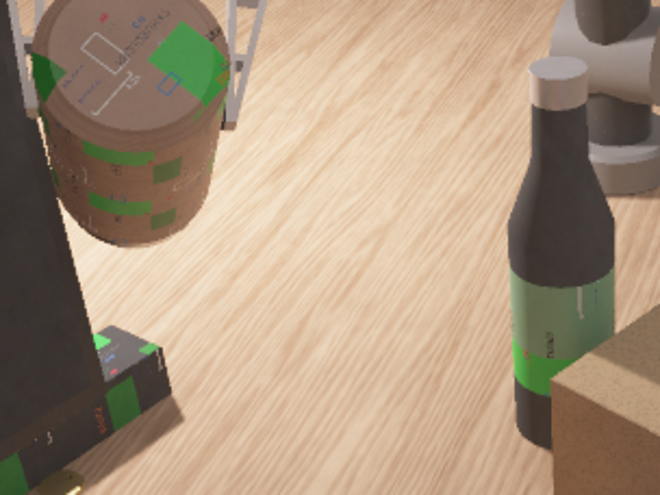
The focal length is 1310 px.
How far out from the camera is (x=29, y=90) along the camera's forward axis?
0.528m

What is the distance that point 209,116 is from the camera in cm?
46.8

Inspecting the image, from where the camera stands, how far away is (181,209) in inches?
21.73

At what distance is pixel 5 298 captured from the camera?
25.95 inches

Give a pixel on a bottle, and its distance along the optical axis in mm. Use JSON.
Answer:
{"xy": [556, 246], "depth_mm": 690}

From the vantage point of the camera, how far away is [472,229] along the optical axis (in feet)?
3.257

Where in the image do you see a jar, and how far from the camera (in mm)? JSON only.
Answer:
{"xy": [131, 105], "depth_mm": 459}
